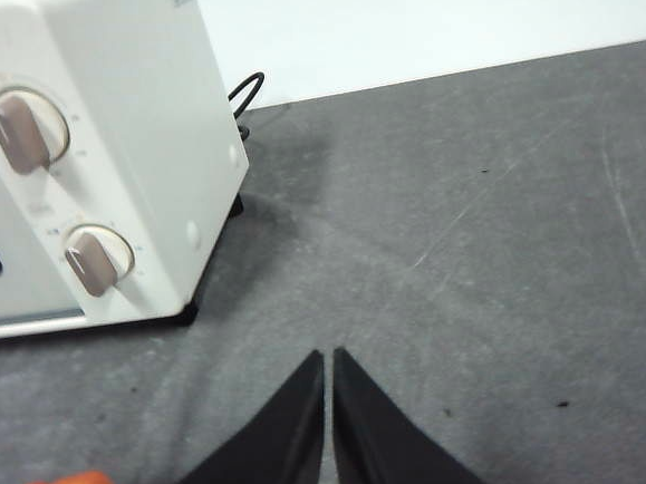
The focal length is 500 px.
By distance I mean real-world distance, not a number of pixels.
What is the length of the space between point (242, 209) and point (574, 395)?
1.056ft

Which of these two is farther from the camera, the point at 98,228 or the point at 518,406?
the point at 98,228

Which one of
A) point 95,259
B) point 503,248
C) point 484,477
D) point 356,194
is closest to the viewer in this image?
point 484,477

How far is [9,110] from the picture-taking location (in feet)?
0.750

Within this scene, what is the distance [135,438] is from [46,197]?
137 mm

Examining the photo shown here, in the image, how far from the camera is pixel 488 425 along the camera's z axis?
0.234 metres

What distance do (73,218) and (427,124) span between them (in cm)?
38.9

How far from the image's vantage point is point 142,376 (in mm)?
312

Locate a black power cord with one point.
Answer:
(252, 95)

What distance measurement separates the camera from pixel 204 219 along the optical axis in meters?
0.353

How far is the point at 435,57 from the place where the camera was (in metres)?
0.661

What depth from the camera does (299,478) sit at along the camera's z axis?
0.083m

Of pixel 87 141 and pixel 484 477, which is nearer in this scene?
pixel 484 477

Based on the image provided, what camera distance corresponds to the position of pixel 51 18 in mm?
221

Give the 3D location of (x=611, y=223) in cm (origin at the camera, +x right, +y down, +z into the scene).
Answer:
(19.5, -1.2, 34.0)

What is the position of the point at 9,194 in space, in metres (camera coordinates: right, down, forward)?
(-0.166, -0.025, 0.270)

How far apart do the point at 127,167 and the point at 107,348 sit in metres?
0.142

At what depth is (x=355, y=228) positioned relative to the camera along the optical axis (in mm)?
403
